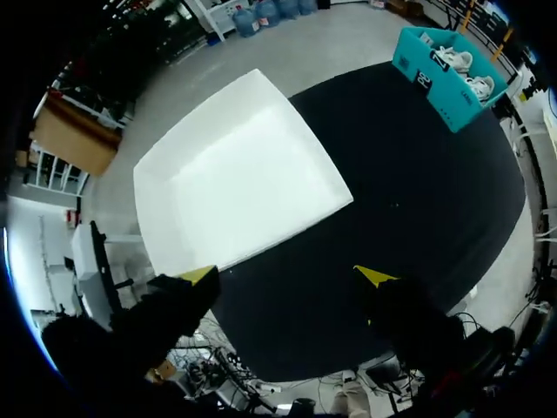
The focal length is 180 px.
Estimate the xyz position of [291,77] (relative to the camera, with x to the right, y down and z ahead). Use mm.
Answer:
(70, -1082, 1295)

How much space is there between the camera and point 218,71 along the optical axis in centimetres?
150.8

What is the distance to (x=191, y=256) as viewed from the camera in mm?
407

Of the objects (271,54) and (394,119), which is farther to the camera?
(271,54)

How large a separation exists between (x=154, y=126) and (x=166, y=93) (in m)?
0.51

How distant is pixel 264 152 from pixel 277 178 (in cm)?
6.8

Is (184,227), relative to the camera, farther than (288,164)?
Yes

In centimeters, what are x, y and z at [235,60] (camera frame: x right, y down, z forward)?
(-51.4, -156.1, 148.2)

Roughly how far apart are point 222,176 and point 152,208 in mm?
189

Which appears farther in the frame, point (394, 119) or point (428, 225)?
point (394, 119)

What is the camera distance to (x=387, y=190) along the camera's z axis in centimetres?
34.7

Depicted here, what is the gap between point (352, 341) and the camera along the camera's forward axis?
32.1 cm

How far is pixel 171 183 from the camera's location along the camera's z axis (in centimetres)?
44.1

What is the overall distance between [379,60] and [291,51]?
861mm

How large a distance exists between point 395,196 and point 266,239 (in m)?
0.29

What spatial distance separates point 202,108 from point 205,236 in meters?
0.29

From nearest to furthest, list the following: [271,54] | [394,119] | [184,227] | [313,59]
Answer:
[394,119] → [184,227] → [313,59] → [271,54]

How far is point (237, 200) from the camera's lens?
40.7cm

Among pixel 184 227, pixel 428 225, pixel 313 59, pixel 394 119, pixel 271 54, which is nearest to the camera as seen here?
pixel 428 225

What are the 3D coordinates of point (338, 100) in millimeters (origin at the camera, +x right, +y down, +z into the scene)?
(141, -261, 392)

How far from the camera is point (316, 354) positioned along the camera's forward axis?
33.4 cm

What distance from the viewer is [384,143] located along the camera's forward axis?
0.36 meters

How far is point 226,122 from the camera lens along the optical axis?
0.36 metres
